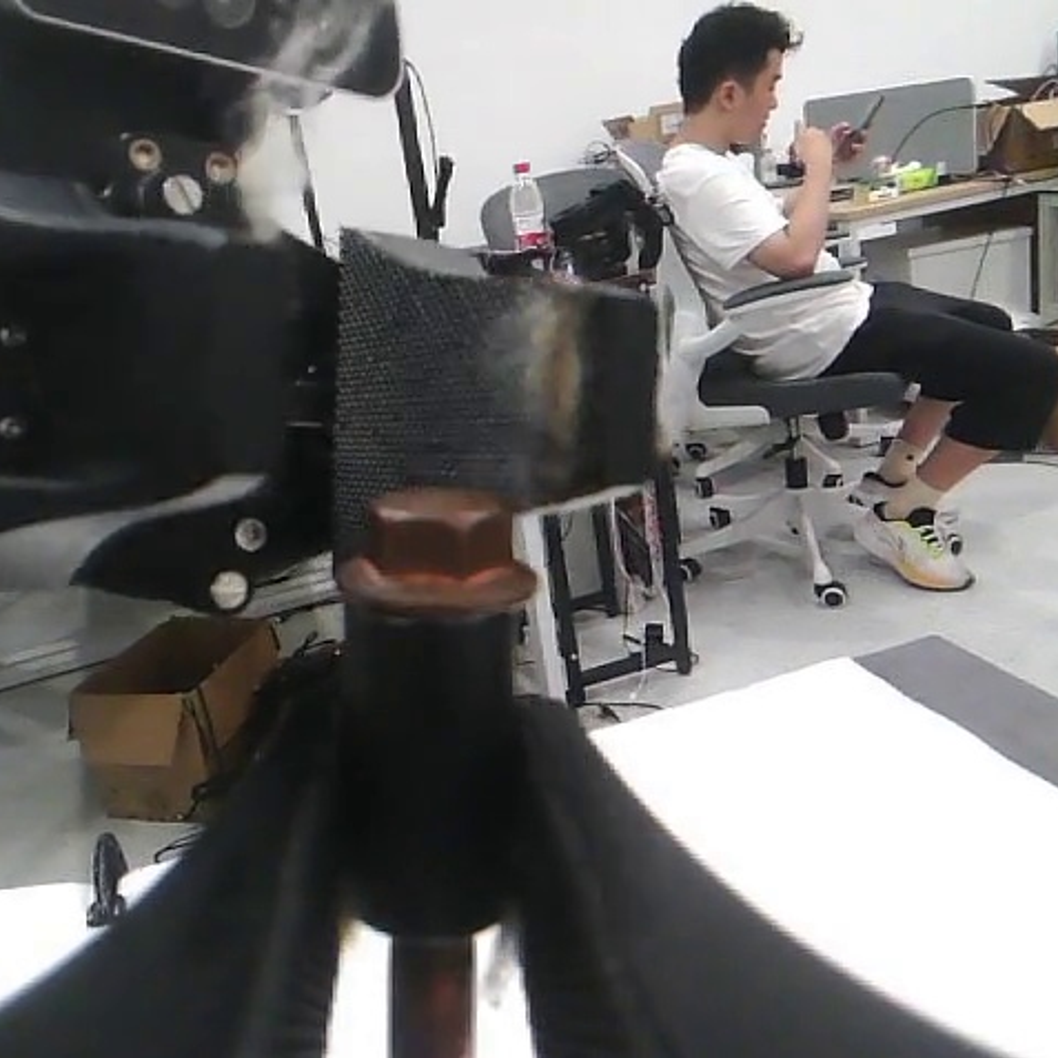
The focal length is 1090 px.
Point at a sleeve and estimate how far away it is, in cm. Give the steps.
Pixel: (726, 211)
Opposite edges: (695, 182), (758, 245)
Size in the image = √((758 - 695)² + (245 - 182)²) = 89 px
Real size ≈ 18.4 cm
Distance = focal length × real size / size in the image = 1090 × 18.4 / 89 = 225.3 cm
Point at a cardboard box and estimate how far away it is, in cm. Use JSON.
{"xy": [1048, 127], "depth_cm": 306.3}
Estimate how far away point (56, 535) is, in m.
0.145
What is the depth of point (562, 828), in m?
0.090
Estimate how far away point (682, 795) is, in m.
0.656
